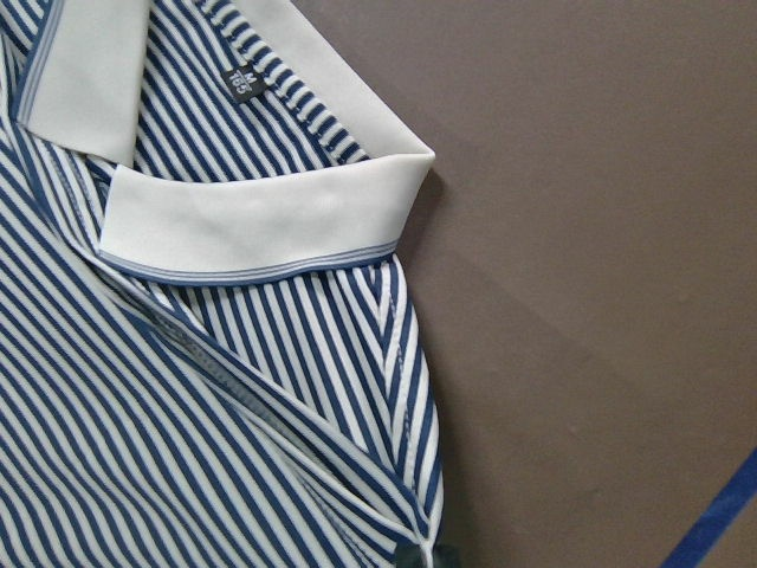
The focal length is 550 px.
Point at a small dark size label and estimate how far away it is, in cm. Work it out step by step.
Location: (243, 81)
Endpoints: (237, 66), (253, 98)
Size in the image = √((253 − 237)² + (98 − 66)²) = 36 px
Real size ≈ 1.5 cm
Depth = focal length × real size / size in the image = 550 × 1.5 / 36 = 22.9 cm
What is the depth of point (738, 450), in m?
0.20
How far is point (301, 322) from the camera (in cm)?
21.0
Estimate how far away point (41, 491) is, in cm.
21.3
